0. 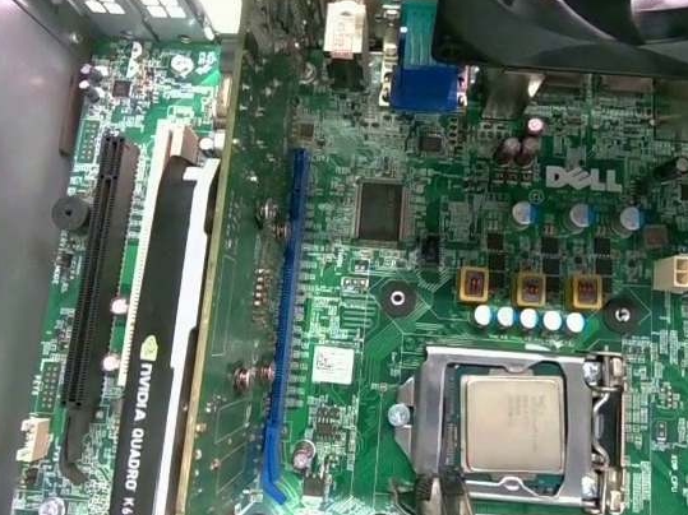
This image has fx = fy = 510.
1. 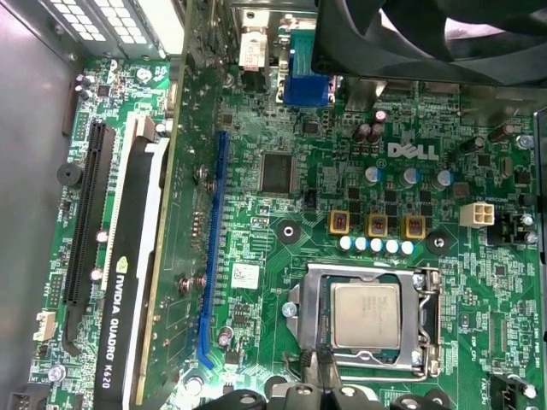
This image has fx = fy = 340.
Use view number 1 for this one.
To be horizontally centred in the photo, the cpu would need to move left.
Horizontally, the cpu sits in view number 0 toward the right.
